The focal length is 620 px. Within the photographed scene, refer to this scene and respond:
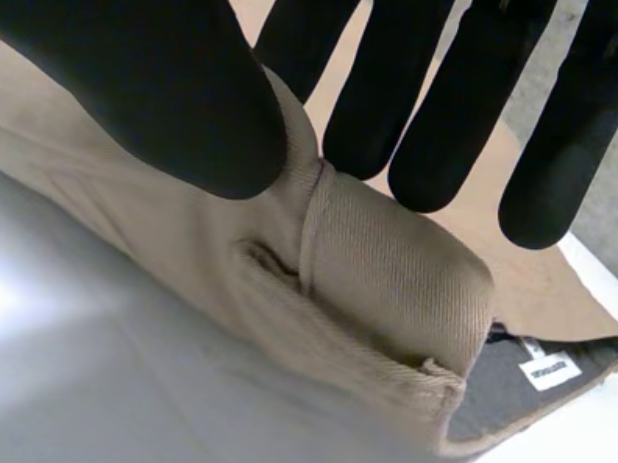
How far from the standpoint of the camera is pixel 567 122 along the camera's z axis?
12.6 cm

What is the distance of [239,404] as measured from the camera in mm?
197

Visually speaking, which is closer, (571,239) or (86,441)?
(86,441)

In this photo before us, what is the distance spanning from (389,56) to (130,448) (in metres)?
0.12

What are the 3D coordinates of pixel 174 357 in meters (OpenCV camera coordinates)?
(-0.042, 0.039, 0.195)

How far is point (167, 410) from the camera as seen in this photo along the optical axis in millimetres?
180

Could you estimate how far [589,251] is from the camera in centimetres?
62.0

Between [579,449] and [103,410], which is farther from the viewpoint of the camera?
[579,449]

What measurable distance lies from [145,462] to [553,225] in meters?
0.12

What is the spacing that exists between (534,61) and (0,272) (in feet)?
1.90

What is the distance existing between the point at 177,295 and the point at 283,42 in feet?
0.34

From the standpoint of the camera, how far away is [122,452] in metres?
0.16

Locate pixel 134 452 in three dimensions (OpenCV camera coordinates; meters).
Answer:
(-0.046, 0.059, 0.165)

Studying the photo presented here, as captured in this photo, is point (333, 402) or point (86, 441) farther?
point (333, 402)

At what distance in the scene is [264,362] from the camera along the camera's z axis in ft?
0.71

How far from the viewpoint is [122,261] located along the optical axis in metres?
0.21

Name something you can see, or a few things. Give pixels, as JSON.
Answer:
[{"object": "small white label", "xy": [548, 370]}, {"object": "garment", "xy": [383, 259]}]

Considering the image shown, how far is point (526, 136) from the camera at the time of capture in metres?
0.64
